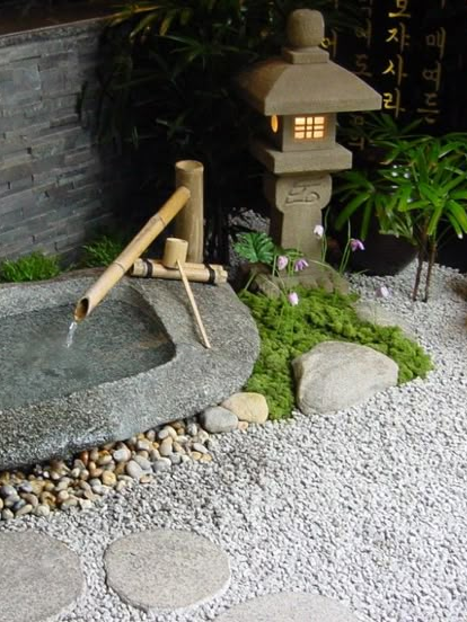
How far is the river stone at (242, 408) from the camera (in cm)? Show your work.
Opposite edges: (220, 404), (268, 409)
Actual size ≈ 19.7 cm
Apparent size = √((268 - 220)² + (409 - 404)²) = 48 px
Focal length ≈ 1000 px
Distance = focal length · actual size / apparent size = 1000 · 19.7 / 48 = 410.4 cm
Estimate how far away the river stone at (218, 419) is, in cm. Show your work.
Opposite edges: (199, 419), (238, 419)
Actual size ≈ 15.5 cm
Apparent size = 238 - 199 = 39 px
Distance = focal length · actual size / apparent size = 1000 · 15.5 / 39 = 397.4 cm
